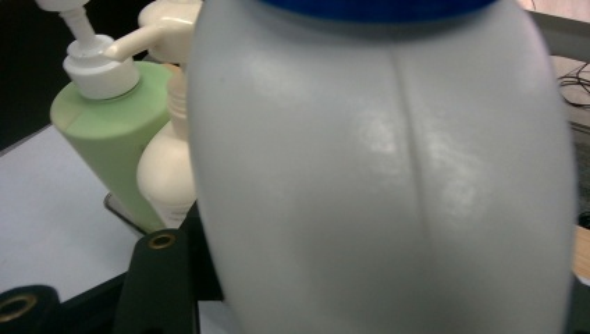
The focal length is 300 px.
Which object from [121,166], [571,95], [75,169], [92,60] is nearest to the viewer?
[92,60]

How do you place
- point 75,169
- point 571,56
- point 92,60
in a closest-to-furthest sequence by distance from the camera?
point 92,60, point 75,169, point 571,56

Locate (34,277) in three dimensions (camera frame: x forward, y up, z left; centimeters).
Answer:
(30.5, -11.3, 26.5)

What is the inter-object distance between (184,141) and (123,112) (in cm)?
4.8

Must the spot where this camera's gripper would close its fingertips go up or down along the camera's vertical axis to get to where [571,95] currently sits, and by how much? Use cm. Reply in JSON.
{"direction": "up", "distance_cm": 34.4}

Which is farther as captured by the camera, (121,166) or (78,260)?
(78,260)

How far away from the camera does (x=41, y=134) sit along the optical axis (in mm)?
431

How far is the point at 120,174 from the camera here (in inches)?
7.85

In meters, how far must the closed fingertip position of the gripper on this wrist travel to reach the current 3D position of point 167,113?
0.120

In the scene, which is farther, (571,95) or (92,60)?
(571,95)

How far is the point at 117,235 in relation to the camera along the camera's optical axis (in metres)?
0.333

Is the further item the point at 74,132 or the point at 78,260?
the point at 78,260

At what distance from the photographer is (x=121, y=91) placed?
0.182 m

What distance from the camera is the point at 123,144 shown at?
179 millimetres

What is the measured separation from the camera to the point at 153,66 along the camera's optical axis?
0.672 ft

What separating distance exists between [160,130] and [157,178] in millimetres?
33

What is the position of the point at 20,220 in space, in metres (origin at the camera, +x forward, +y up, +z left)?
(0.346, -0.062, 0.316)

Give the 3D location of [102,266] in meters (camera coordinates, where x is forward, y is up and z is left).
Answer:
(0.312, -0.104, 0.200)

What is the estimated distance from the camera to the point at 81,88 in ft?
0.579

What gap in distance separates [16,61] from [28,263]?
0.392 metres

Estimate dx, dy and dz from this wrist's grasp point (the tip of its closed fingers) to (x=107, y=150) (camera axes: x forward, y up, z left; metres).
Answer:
(0.069, 0.016, 0.121)

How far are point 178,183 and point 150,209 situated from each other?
0.295 ft

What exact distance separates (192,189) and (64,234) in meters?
0.274

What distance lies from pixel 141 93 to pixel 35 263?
0.262 metres

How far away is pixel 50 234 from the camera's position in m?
0.335

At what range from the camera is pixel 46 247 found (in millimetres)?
326

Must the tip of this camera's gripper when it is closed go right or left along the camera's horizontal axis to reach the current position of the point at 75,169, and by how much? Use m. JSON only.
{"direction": "left", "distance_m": 0.294}
